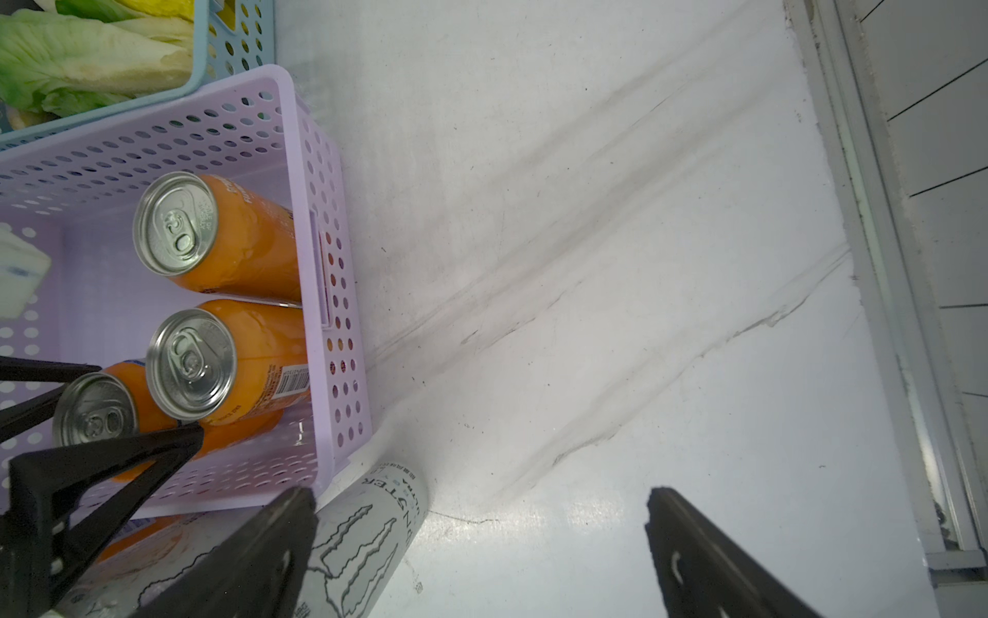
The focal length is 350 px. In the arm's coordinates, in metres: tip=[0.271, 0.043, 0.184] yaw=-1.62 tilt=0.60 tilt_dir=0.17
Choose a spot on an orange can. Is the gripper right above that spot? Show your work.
Orange can: at (214, 237)
Spot straight below the gripper: (517, 409)
Gap right in the image ≈ -0.155 m
Gap up in the image ≈ 0.095 m
Image right, in the arm's axes = (cos(yaw), sin(yaw)) = (cos(-1.62), sin(-1.62)) = (-0.049, -0.999)
Image up, in the arm's axes = (-sin(yaw), cos(yaw)) = (0.999, -0.049)
Move = gap right * image right + gap up * image up = -0.155 * (-0.049, -0.999) + 0.095 * (0.999, -0.049) = (0.103, 0.150) m
Target = tip + move = (0.271, 0.043) + (0.103, 0.150) = (0.374, 0.193) m
Distance to move = sqrt(0.103^2 + 0.150^2) = 0.182 m
Lined up (within 0.02 m)? 0.182 >= 0.02, so no
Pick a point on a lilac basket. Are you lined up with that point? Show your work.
Lilac basket: at (242, 132)
Spot straight below the gripper: (517, 409)
Gap right in the image ≈ -0.208 m
Gap up in the image ≈ 0.196 m
Image right, in the arm's axes = (cos(yaw), sin(yaw)) = (cos(-1.62), sin(-1.62)) = (-0.049, -0.999)
Image up, in the arm's axes = (-sin(yaw), cos(yaw)) = (0.999, -0.049)
Move = gap right * image right + gap up * image up = -0.208 * (-0.049, -0.999) + 0.196 * (0.999, -0.049) = (0.206, 0.198) m
Target = tip + move = (0.271, 0.043) + (0.206, 0.198) = (0.477, 0.241) m
Distance to move = sqrt(0.206^2 + 0.198^2) = 0.286 m
Lined up (within 0.02 m)? 0.286 >= 0.02, so no
